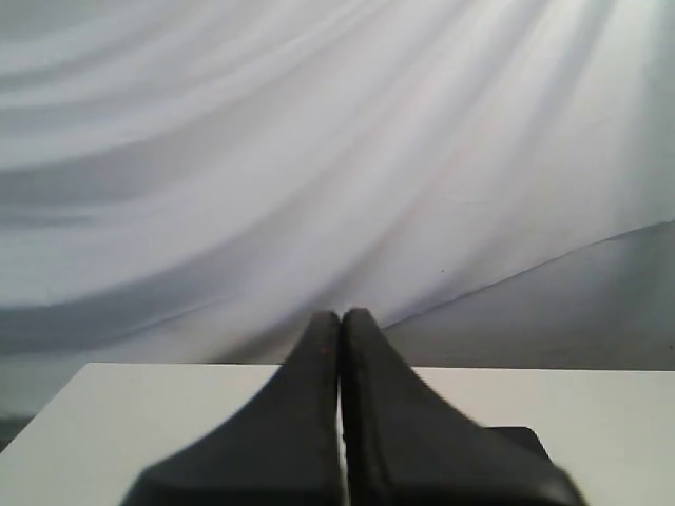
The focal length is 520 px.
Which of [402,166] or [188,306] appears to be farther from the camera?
[188,306]

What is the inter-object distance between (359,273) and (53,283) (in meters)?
0.64

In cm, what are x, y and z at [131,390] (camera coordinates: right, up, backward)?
(-32.0, -25.2, -81.9)

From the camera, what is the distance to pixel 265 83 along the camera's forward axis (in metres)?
0.95

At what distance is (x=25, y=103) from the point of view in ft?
3.19

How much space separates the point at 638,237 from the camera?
41.17 inches

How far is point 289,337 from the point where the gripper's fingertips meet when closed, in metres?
1.04

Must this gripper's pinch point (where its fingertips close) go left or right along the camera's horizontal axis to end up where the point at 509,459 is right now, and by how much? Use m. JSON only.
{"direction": "right", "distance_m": 0.018}

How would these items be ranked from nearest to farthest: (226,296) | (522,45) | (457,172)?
(522,45), (457,172), (226,296)

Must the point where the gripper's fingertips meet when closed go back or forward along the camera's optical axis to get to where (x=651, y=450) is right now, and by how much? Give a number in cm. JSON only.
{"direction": "forward", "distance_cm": 54.5}

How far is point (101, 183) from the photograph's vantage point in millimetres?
1023

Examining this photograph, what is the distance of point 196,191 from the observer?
3.368ft

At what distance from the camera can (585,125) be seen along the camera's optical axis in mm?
976

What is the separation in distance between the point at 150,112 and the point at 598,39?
81.8cm

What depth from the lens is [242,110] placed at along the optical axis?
967 mm

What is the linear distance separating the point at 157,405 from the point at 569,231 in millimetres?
822

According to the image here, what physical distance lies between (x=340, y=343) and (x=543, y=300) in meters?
1.10

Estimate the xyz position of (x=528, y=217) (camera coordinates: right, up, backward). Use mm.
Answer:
(385, 24, -1040)

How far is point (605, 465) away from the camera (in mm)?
644

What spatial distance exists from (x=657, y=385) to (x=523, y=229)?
1.188 feet

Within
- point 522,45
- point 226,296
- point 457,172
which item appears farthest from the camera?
point 226,296

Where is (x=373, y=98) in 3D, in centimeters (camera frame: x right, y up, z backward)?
(7.1, 24.2, -95.8)

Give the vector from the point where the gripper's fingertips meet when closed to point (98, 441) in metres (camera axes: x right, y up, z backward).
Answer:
(-0.323, -0.255, -0.592)

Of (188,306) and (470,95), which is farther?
(188,306)

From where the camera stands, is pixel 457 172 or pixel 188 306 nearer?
pixel 457 172

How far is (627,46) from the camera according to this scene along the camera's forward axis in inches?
36.39

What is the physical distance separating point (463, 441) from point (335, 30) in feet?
3.06
